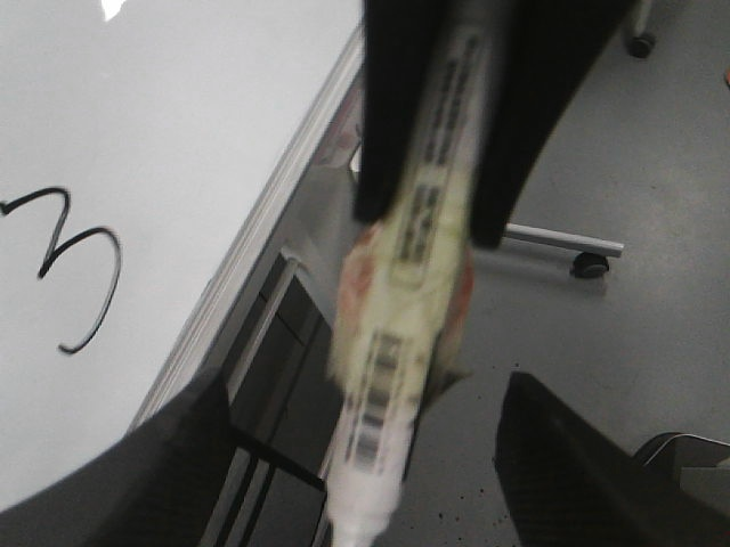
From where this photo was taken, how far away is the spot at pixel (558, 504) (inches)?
Its depth is about 3.4 inches.

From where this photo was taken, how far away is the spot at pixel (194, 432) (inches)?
Its depth is about 3.6 inches.

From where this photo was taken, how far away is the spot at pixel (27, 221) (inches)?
Its depth is about 10.6 inches.

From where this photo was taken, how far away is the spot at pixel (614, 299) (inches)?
Its depth is about 45.9 inches.

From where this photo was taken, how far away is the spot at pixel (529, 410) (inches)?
Its depth is about 3.9 inches.

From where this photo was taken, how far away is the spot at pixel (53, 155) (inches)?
Its depth is about 11.0 inches.

